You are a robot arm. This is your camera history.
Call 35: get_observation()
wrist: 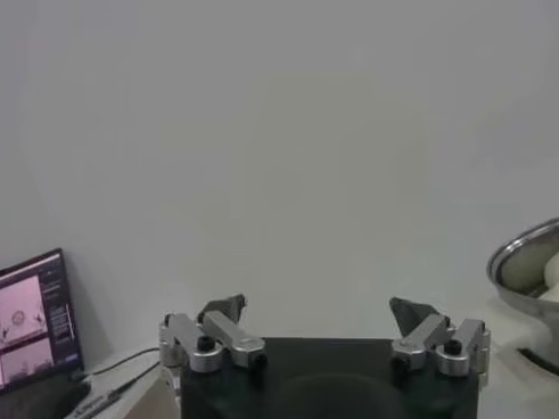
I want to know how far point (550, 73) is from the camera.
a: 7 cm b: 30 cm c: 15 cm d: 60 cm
d
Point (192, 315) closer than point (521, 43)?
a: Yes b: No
b
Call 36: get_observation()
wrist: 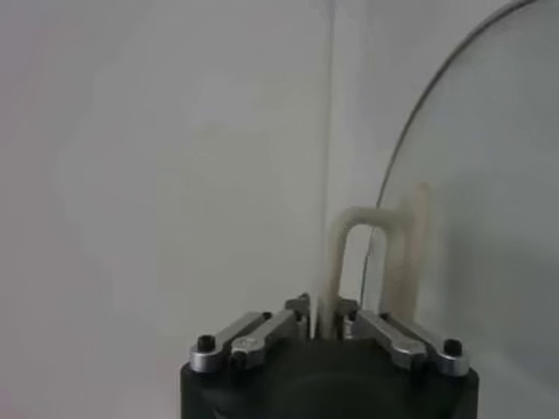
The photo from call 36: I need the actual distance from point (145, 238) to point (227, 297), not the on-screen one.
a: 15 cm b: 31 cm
a
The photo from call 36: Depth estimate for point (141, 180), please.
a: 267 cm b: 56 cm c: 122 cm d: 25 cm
b
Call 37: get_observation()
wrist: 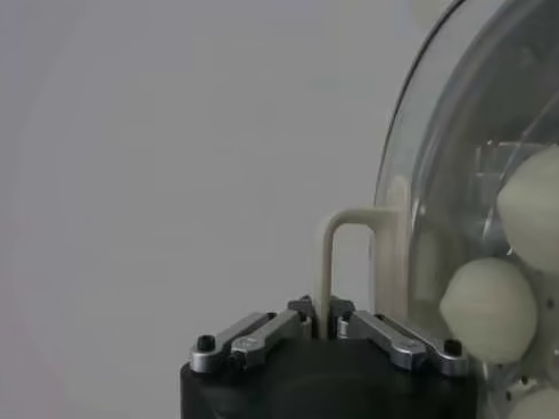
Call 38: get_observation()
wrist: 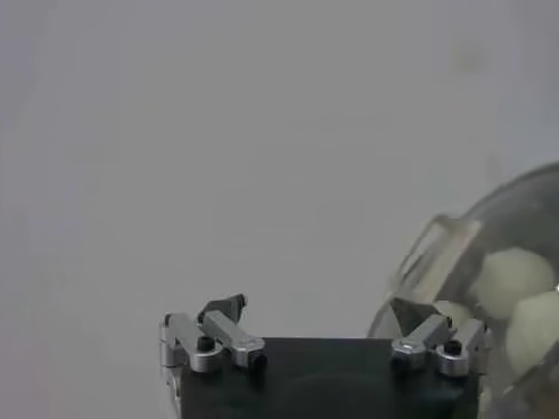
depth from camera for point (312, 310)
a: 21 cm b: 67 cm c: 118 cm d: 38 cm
b
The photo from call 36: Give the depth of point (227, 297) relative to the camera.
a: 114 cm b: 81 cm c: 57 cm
c
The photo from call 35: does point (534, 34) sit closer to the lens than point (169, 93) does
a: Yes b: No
a
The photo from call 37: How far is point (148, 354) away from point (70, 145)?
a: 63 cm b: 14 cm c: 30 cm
c
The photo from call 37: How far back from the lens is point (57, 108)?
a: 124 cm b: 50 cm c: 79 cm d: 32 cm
b
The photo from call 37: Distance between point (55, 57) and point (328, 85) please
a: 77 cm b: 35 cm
b
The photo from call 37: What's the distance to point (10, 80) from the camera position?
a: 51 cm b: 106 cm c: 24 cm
a
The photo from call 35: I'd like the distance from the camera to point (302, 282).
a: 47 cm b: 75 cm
b
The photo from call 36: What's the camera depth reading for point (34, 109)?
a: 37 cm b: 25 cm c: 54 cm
c
